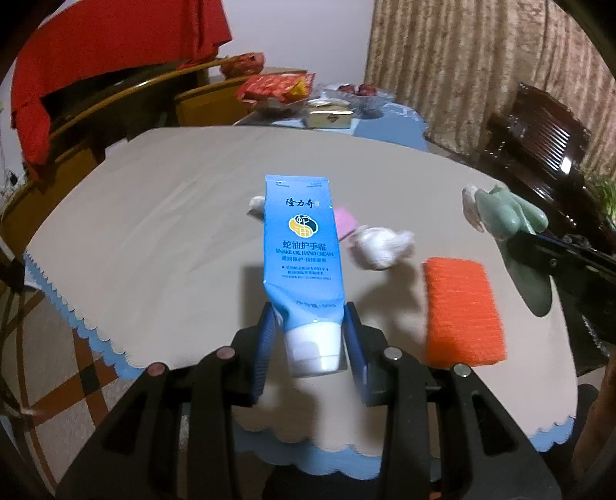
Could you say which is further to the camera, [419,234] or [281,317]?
[419,234]

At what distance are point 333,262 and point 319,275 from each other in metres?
0.013

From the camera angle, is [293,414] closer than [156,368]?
No

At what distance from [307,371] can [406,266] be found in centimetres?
23.1

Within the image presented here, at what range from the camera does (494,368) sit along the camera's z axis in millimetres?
190

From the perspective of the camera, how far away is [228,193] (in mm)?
380

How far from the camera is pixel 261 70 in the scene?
1.075 m

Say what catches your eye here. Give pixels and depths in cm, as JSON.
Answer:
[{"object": "hand cream tube", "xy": [302, 246], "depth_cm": 13.8}]

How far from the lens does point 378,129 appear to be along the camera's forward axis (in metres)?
0.611

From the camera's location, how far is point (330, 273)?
131 mm

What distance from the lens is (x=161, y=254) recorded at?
0.290m

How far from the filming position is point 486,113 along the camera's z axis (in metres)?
1.368

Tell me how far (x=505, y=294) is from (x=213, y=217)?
0.460 metres

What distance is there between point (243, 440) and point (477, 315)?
0.919 feet

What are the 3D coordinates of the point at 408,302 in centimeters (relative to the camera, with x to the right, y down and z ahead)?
(11.5, 5.8, 25.4)

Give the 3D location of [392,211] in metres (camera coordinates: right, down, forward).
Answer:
(0.131, -0.066, 0.359)

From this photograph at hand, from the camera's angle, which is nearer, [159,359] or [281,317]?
[281,317]

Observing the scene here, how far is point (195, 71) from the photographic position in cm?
82.5
